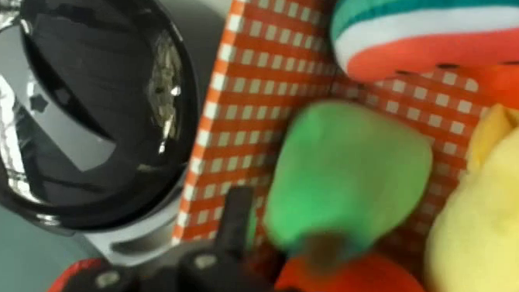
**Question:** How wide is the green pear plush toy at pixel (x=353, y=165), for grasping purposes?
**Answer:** 5.7 cm.

